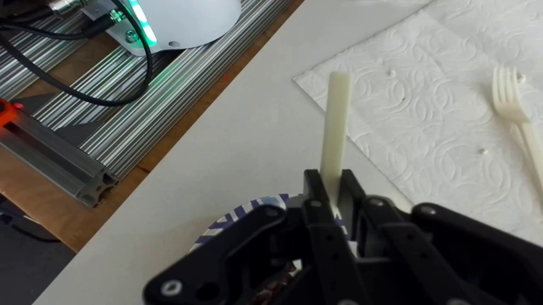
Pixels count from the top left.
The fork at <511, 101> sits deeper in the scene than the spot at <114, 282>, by 57 millimetres.
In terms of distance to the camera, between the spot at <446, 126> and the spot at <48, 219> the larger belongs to the spot at <48, 219>.
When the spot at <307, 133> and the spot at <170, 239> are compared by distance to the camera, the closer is the spot at <170, 239>.
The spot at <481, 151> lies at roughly 252 millimetres from the camera.
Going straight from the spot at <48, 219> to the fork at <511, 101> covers 448 millimetres.
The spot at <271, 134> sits 271 millimetres from the camera.
